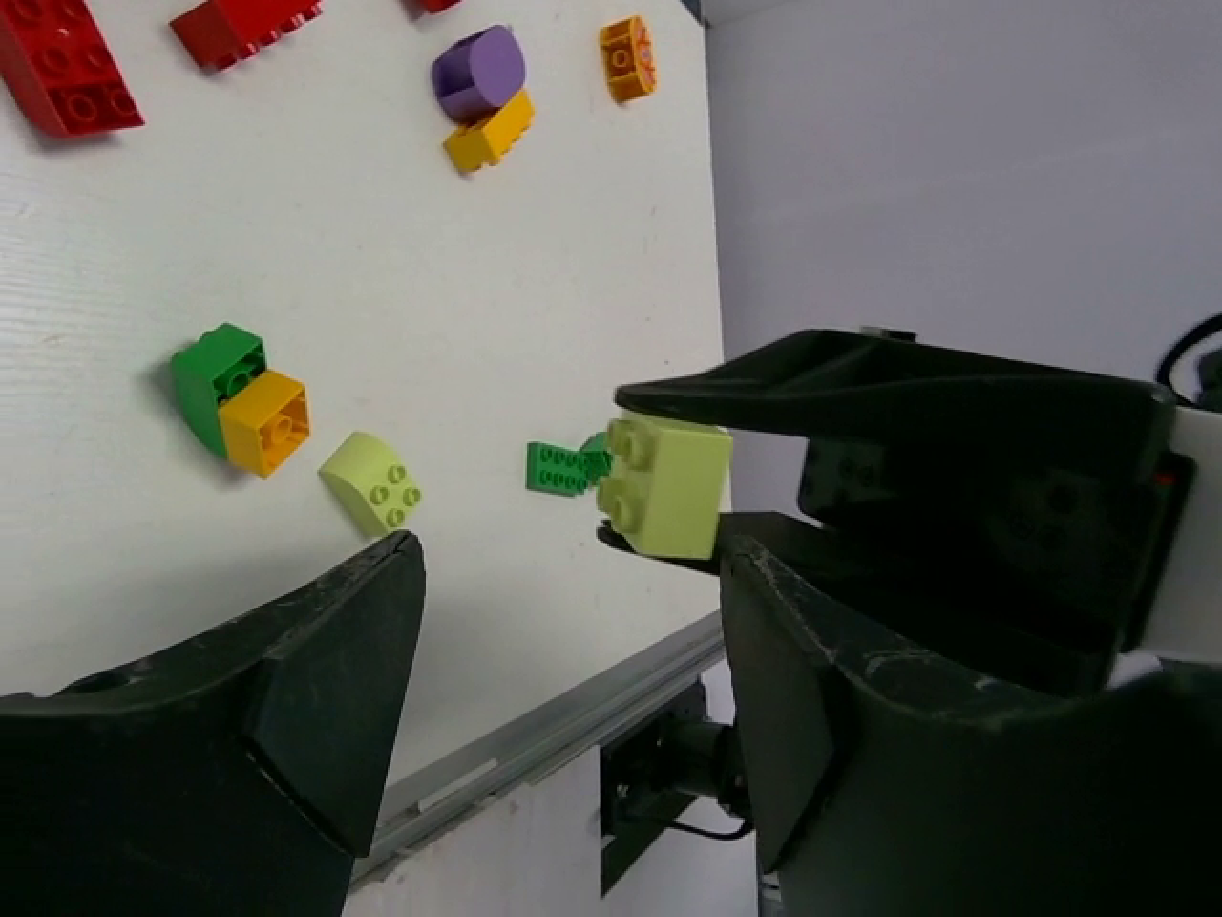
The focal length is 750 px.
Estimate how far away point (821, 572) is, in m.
0.195
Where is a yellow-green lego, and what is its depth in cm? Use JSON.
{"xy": [659, 495], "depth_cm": 18.0}
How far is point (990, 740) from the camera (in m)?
0.046
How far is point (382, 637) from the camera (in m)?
0.120
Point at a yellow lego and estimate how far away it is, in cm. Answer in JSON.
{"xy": [478, 144], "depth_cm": 45.5}
